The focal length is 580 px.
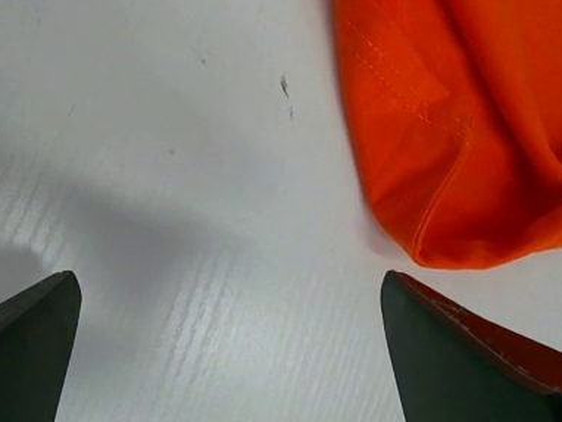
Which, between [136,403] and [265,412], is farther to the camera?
[265,412]

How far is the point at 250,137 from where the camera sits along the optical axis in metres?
0.206

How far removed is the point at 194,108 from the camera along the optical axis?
0.196m

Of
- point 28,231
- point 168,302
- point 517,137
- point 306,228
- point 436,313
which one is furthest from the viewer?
point 517,137

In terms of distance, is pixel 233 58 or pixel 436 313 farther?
pixel 233 58

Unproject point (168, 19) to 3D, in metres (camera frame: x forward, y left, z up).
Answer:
(0.191, 0.038, 0.064)

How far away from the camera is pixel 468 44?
252mm

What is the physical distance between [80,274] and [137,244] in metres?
0.020

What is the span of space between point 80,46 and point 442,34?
15.1cm

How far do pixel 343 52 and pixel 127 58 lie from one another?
83 millimetres

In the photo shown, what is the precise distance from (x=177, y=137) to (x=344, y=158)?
6.9 centimetres

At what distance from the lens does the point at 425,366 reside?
119 millimetres

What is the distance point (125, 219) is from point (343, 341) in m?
0.099

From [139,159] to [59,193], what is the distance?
0.028 metres

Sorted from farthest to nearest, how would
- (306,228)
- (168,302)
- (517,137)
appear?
(517,137), (306,228), (168,302)

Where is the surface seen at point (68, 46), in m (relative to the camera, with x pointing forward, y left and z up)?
(0.174, 0.066, 0.051)

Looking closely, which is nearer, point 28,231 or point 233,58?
point 28,231

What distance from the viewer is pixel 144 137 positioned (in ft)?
0.611

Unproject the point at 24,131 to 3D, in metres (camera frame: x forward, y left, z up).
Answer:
(0.167, 0.077, 0.024)

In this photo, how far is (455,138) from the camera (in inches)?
9.54

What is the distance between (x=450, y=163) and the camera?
234mm

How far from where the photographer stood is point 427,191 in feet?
0.750

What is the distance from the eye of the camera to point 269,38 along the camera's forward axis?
211 mm
